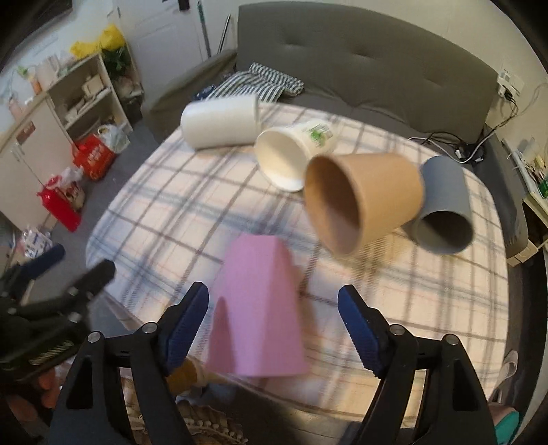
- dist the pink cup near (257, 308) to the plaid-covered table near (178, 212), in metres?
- 0.15 m
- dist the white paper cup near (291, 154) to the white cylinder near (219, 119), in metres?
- 0.11 m
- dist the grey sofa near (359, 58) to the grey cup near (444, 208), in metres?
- 0.79 m
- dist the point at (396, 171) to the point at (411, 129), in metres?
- 0.75 m
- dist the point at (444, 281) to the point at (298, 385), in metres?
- 0.18 m
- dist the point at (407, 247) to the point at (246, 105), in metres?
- 0.25 m
